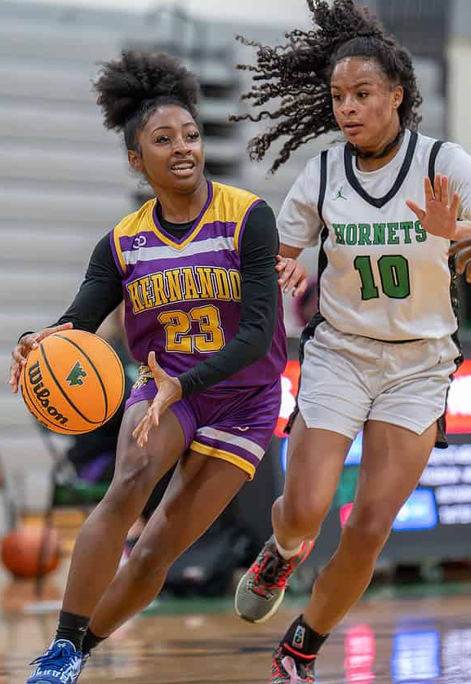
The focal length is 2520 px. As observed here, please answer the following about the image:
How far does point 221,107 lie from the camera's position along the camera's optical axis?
84.7 feet

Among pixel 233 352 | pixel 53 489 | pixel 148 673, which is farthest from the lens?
pixel 53 489

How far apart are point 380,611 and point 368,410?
5148mm

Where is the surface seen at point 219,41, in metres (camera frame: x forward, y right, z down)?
(25.65, -0.17, -3.06)

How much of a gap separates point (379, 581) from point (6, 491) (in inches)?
173

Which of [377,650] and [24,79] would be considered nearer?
[377,650]

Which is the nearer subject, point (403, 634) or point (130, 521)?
point (130, 521)

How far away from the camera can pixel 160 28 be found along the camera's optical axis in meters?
25.0

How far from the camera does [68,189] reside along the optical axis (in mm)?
25323

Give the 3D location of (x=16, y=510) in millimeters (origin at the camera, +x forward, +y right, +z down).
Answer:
(20859, -1815, 1399)

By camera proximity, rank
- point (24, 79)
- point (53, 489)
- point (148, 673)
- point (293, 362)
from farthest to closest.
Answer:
point (24, 79) > point (53, 489) > point (293, 362) > point (148, 673)

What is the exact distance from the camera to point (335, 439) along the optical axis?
7.16 m

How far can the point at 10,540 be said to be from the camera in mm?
15900

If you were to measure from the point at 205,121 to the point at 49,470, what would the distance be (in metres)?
4.08

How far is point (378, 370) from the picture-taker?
7.31 meters

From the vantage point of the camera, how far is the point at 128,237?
294 inches

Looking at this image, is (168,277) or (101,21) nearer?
(168,277)

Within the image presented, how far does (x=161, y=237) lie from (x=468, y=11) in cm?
1459

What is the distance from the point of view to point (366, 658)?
9.19m

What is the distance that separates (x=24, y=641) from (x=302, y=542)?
336 cm

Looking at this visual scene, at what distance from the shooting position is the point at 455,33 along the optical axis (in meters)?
21.8

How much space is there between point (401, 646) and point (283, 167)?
666 inches

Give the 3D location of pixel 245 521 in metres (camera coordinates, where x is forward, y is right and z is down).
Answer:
(13.49, 0.05, 0.97)
